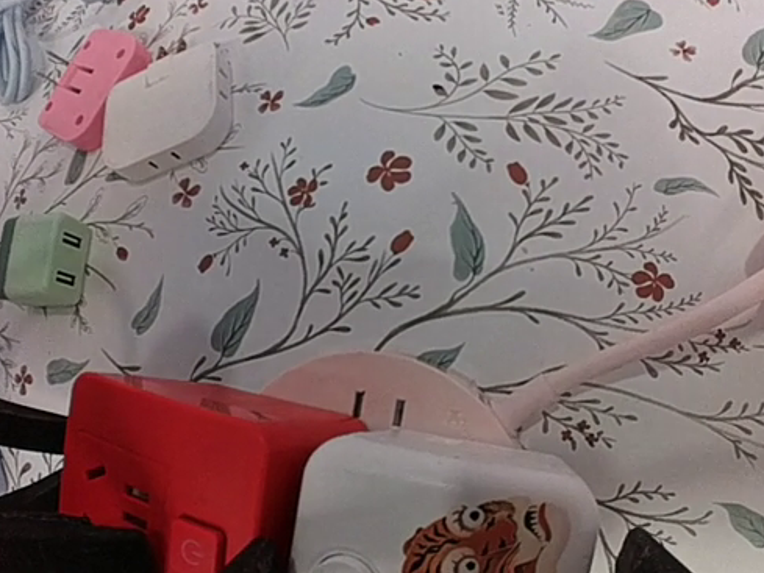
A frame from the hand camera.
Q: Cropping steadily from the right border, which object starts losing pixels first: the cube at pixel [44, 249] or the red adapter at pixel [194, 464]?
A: the red adapter
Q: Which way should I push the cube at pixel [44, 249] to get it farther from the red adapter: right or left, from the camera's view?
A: left
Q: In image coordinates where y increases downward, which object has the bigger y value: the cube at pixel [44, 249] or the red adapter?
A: the red adapter
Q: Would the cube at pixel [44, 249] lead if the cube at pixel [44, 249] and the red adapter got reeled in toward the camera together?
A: no
